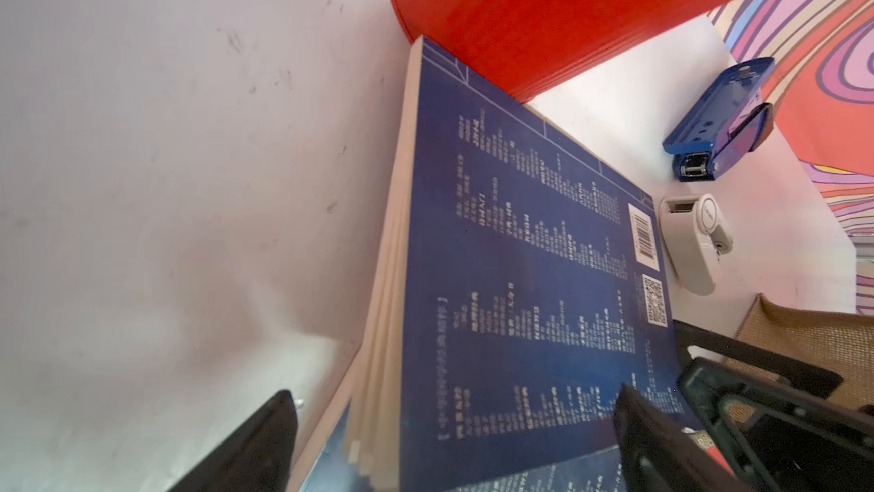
**Would nudging the blue stapler at 721,125 a little to the left in the camera's view make the gap between the blue stapler at 721,125 and the gripper smaller or larger?
(1) larger
(2) smaller**
(2)

**Is the list [the navy book at 517,259, the blue stapler at 721,125] already sorted by image x from largest to smallest, with x growing rightward?
(1) yes
(2) no**
(2)

**Suppose one were moved onto the camera's line of sight to the other, both keeping their distances. Which of the blue stapler at 721,125 or the navy book at 517,259 would be blocked?
(1) the blue stapler
(2) the navy book**
(1)

